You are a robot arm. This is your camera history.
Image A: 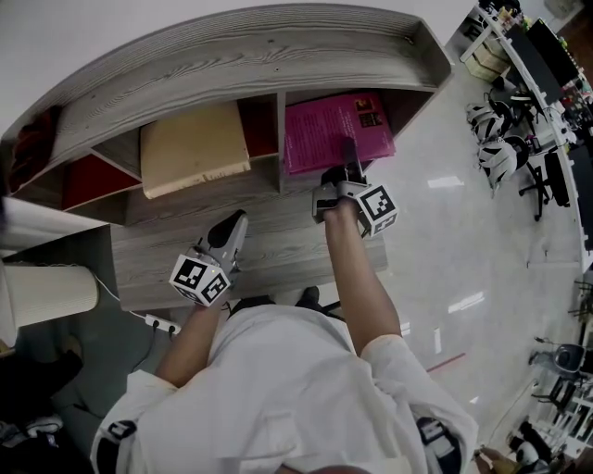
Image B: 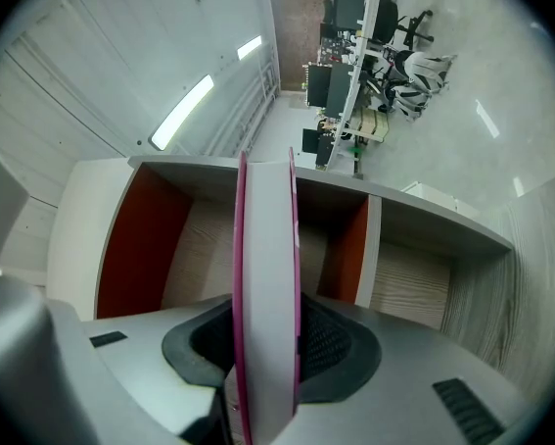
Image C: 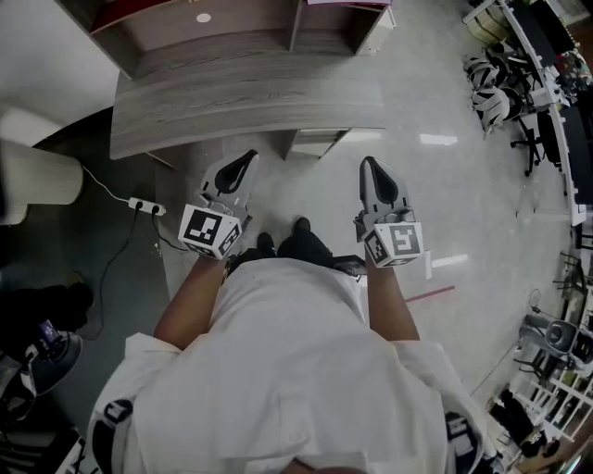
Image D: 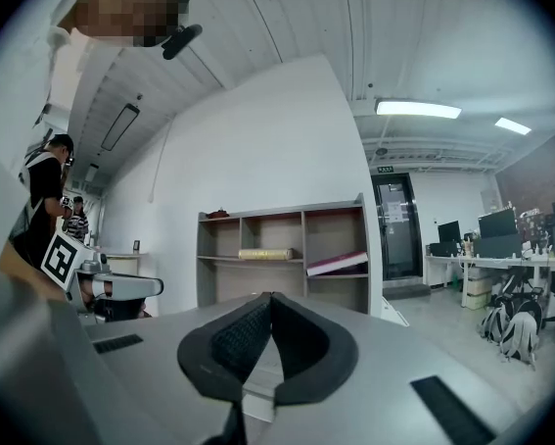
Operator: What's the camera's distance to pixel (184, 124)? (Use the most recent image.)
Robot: It's about 137.0 cm away.
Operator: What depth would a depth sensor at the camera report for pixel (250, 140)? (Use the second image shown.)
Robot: Pixel (250, 140) sits about 341.8 cm away.
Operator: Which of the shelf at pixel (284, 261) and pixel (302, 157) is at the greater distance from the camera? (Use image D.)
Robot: That would be pixel (302, 157).
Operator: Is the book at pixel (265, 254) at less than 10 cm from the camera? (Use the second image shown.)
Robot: Yes
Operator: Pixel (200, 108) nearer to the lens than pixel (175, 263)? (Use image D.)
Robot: No
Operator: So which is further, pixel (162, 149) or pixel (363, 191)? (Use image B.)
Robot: pixel (162, 149)
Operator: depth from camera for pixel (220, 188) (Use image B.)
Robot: 18.6 cm from the camera.
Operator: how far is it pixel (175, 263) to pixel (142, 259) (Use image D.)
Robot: It's about 68.6 cm.
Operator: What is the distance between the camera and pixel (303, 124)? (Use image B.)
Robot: It's 364.7 cm away.
